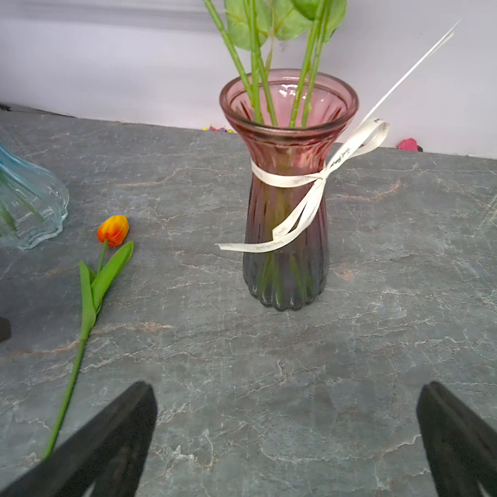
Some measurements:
Along the gripper's forward direction, how far do the fingertips have left to the pink vase, in cm? Round it. Leave out the unit.
18
Horizontal alignment with the orange tulip requires moving which way, left or right?
left
Depth of the orange tulip from the viewer, in cm? Round it. Leave out the unit.
39
